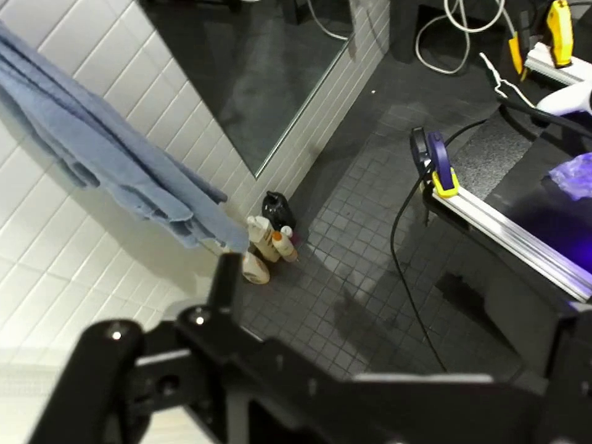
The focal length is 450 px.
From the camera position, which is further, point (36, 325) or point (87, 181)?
point (36, 325)

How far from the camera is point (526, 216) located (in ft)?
1.990

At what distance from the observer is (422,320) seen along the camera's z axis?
156.4 cm

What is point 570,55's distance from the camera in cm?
64.2

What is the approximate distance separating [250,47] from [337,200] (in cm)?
67.5

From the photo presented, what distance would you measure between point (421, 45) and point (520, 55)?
126.5 centimetres

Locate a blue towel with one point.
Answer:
[91,135]

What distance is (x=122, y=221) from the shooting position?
1.075 metres

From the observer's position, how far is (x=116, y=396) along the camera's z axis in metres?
0.086

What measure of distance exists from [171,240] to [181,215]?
37.6 cm

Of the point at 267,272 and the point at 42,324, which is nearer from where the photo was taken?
the point at 42,324

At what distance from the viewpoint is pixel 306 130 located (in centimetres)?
170.2

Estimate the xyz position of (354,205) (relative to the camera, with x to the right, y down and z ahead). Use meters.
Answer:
(0.229, -0.065, 1.791)

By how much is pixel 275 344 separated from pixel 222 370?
0.012 metres

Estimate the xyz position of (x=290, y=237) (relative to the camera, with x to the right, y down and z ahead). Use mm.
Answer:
(-23, 57, 1710)

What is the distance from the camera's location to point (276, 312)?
5.623 feet

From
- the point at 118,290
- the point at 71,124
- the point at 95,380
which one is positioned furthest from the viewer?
the point at 118,290

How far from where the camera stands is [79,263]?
1.022m
